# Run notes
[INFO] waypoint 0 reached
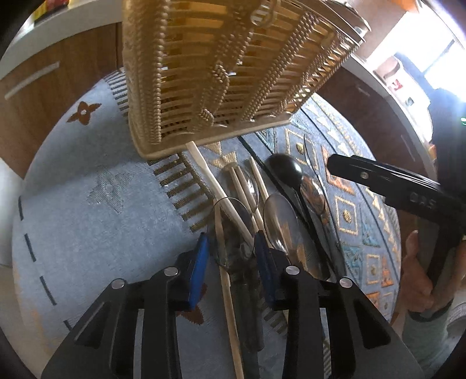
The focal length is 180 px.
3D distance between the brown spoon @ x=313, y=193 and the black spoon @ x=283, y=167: 0.041 m
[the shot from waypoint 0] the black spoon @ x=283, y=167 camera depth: 0.154 m
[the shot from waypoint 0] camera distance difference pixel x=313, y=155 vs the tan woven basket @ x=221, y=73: 0.103 m
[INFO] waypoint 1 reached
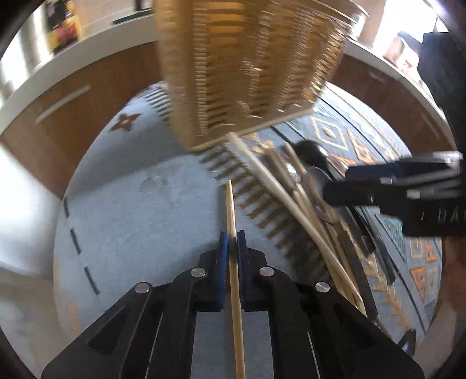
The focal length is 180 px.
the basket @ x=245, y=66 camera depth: 0.100 m
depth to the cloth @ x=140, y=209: 0.131 m
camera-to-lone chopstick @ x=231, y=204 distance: 0.136 m
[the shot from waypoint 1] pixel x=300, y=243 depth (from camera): 0.131 m
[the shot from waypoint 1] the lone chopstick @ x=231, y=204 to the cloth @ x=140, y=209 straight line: 0.074 m
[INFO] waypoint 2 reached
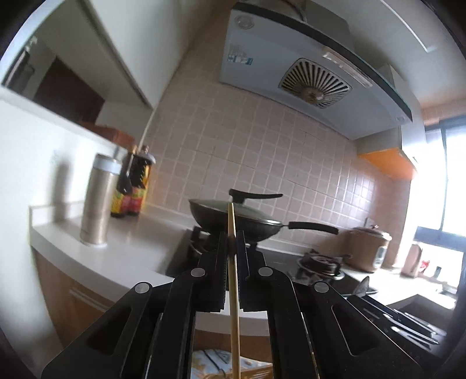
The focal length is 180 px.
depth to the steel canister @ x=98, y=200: 0.293 m
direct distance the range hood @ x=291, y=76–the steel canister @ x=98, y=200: 0.842 m
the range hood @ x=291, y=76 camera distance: 0.651 m
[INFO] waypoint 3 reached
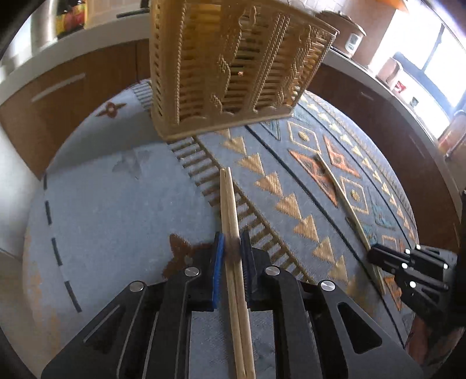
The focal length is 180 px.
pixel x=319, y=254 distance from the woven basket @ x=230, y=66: 0.173 m
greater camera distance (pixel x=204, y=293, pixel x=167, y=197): pixel x=167, y=197
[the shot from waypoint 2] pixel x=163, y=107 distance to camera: 0.777 m
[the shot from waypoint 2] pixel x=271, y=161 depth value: 0.861 m
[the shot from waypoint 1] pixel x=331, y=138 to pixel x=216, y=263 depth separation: 0.100 m
